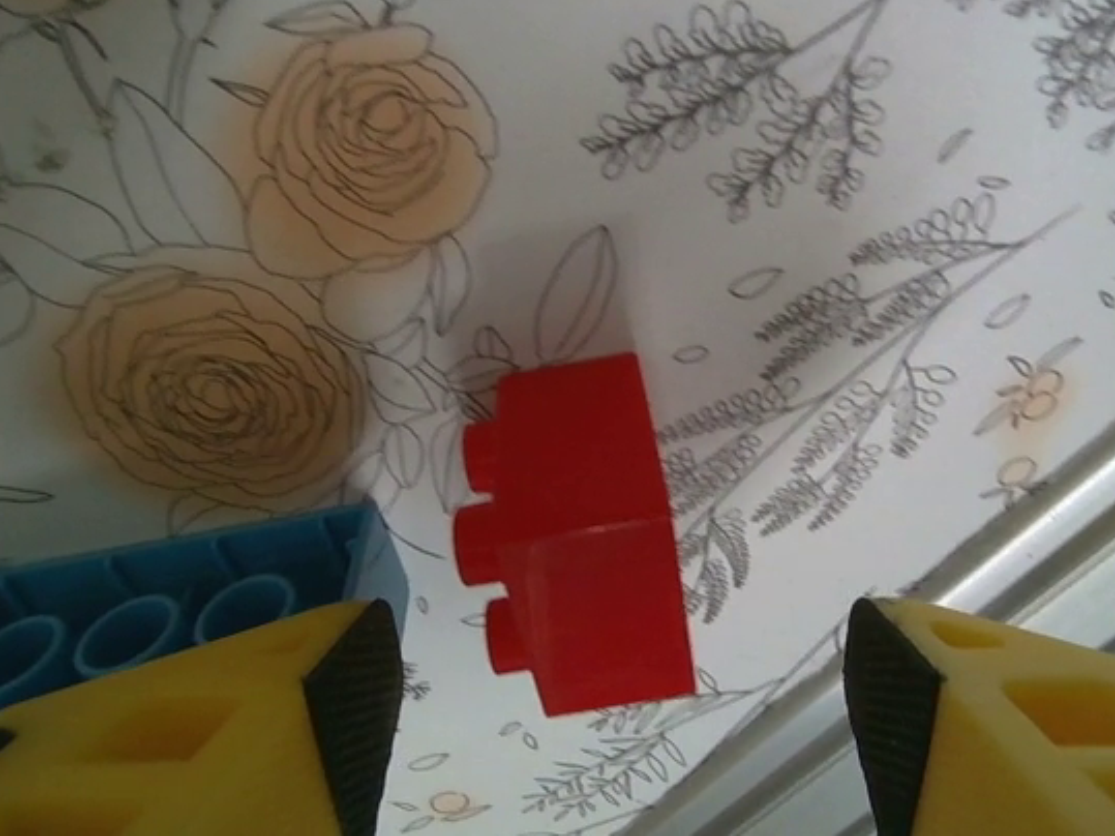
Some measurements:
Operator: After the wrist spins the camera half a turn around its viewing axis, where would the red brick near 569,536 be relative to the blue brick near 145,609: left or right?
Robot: left
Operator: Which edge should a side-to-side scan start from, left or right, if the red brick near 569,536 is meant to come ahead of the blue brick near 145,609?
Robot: right
